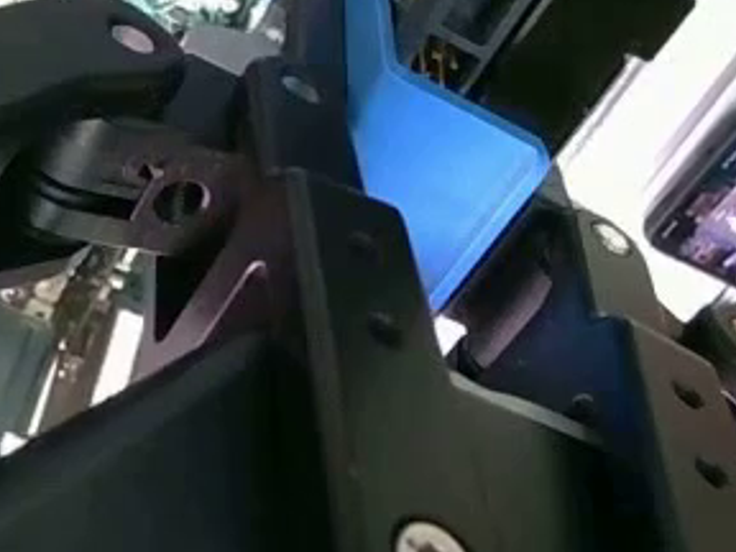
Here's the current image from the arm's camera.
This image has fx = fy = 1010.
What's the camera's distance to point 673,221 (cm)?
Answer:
48.6 centimetres, roughly.
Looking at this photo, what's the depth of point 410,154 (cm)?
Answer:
I'd say 12.6 centimetres.
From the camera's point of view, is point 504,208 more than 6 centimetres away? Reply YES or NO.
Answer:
YES
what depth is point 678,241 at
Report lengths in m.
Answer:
Maybe 0.493 metres.
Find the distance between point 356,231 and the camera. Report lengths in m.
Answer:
Somewhere near 0.093 metres.
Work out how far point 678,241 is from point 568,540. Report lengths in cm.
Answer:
It comes to 43.1 centimetres.
